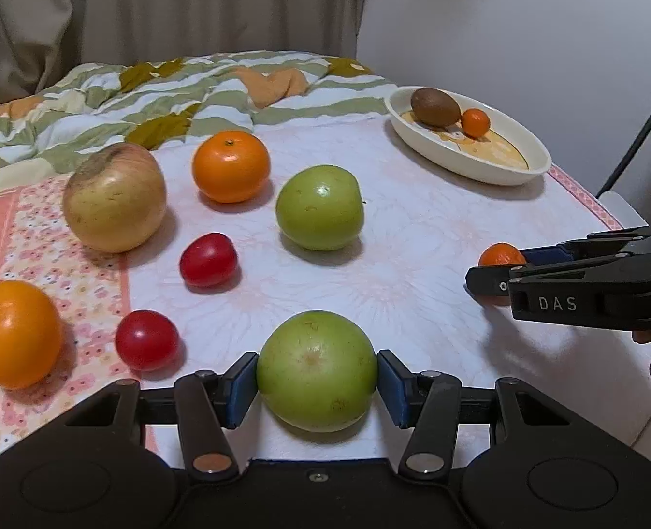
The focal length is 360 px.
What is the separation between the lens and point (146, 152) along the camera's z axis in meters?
0.200

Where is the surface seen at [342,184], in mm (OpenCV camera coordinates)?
(10, -47, 211)

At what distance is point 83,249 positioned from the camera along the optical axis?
0.209 metres

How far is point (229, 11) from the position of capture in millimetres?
1101

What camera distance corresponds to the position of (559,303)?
0.129m

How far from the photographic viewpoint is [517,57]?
737mm

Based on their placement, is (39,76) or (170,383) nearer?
(170,383)

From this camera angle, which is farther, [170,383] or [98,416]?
[170,383]

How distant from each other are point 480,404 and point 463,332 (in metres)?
0.116

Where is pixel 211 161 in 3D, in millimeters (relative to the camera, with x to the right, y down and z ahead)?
(-77, -70, 230)

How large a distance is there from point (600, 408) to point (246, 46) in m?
1.546

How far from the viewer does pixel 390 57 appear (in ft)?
3.825

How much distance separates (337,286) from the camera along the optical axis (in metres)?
0.216

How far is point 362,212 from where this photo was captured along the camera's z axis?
0.219 m

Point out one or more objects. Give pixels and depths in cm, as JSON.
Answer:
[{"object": "table", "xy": [440, 241], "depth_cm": 25.7}]

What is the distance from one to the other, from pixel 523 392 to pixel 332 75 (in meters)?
1.090

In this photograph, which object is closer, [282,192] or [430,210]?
[282,192]

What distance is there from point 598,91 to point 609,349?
722 mm
